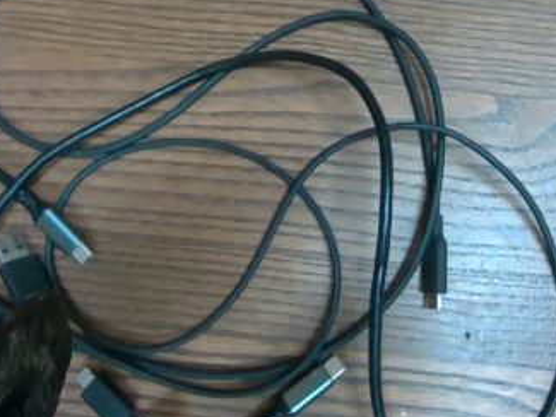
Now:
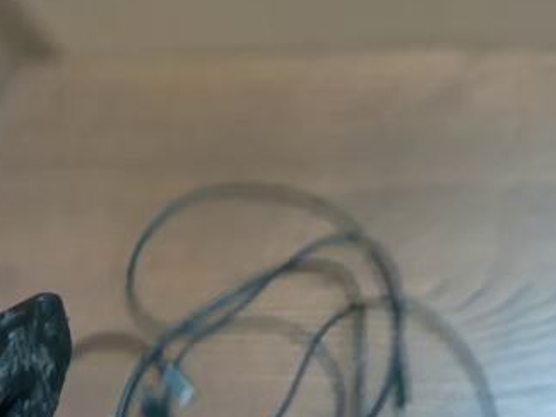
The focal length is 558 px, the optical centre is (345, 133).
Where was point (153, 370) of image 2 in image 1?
[23, 209]
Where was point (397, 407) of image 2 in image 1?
[425, 296]
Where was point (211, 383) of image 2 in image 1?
[120, 240]
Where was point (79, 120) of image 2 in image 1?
out of view
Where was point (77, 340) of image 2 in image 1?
out of view
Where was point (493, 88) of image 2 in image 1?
out of view
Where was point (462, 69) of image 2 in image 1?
out of view
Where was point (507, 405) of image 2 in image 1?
out of view
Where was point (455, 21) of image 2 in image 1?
out of view
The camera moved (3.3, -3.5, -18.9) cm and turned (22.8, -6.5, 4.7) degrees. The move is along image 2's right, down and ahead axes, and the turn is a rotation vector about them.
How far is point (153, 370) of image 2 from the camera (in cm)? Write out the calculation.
Match in image 1: (23, 209)
Lens distortion: small
Corrected for the turn = (23, 209) rotated by (-22.8, 6.5, -4.7) degrees = (79, 477)
Disparity in y = 477 − 370 = 107 px
Pixels from centre = 477 − 133 = 344 px
Depth = (focal length × move down − pixels from centre × move ahead) / disparity = (558 × (-3.5) − 344 × (-18.9)) / 107 = (-1953 − (-6501.6)) / 107 = 4548.6 / 107 = 42.5 cm
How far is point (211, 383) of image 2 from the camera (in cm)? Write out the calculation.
Match in image 1: (120, 240)
Lens distortion: small
Corrected for the turn = (120, 240) rotated by (-22.8, 6.5, -4.7) degrees = (179, 513)
Disparity in y = 513 − 383 = 130 px
Pixels from centre = 513 − 133 = 380 px
Depth = (focal length × move down − pixels from centre × move ahead) / disparity = (558 × (-3.5) − 380 × (-18.9)) / 130 = (-1953 − (-7182)) / 130 = 5229 / 130 = 40.2 cm
